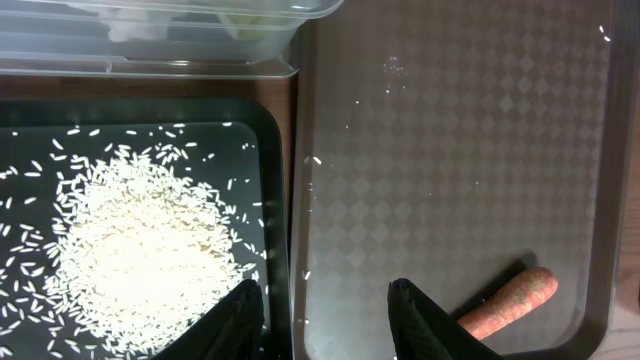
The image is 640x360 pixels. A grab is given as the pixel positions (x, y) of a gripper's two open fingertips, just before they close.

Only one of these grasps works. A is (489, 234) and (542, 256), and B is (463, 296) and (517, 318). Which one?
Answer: B

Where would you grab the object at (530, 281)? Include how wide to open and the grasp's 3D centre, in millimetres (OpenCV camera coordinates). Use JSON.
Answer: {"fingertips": [[490, 262], [512, 331]], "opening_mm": 68, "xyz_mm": [150, 98, 270]}

